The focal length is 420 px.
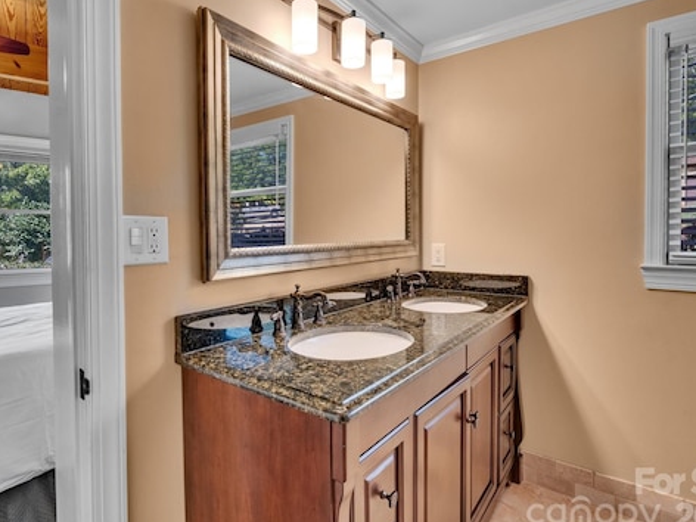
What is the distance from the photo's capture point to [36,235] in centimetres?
351

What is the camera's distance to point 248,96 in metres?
1.29

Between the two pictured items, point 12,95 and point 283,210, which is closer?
point 283,210

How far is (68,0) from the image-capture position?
0.89m

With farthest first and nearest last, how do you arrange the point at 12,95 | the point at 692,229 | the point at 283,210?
the point at 12,95 > the point at 692,229 > the point at 283,210

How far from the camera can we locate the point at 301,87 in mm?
1510

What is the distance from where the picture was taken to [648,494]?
6.31 feet

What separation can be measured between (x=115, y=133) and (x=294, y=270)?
0.76m

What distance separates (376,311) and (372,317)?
121 millimetres

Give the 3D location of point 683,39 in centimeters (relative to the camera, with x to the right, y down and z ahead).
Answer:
(134, -90, 174)

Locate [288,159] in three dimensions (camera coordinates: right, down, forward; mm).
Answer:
(-225, -377, 1510)

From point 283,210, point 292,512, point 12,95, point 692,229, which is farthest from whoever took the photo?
point 12,95

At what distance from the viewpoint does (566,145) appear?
198 centimetres

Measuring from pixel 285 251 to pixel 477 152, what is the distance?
1.27 m

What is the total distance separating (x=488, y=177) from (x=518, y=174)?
0.14 metres

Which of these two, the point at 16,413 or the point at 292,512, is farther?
the point at 16,413

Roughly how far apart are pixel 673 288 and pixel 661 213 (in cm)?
31

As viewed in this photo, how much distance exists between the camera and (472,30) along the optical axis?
2103 mm

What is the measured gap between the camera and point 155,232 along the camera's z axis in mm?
1046

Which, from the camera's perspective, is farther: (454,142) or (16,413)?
(454,142)

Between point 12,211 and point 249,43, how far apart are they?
3.37m

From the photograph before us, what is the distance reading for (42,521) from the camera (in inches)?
60.3

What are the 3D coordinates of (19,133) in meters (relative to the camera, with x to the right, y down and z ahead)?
(-2.84, -1.10, 3.32)
